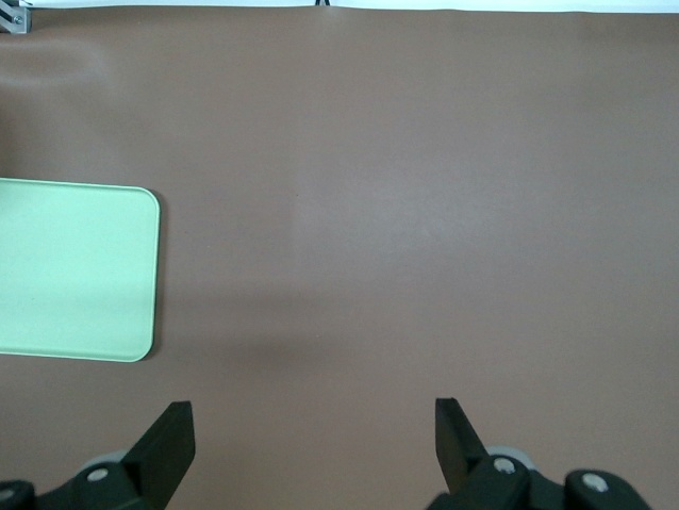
In the real scene, the spot at pixel (78,396) and the spot at pixel (530,32) are separated by 893 mm, point to point.
The spot at pixel (78,396) is at a depth of 639 mm.
The estimated depth of the spot at pixel (71,461) from the camera is 641 mm.
From where the picture was taken, the spot at pixel (103,412) is about 639 mm away.
The spot at pixel (103,412) lies at a distance from the spot at pixel (318,55) of about 643 mm.
From the lens, the spot at pixel (443,200) is about 624 mm away.
The camera's distance to the spot at pixel (318,55) comes out to 621 mm.
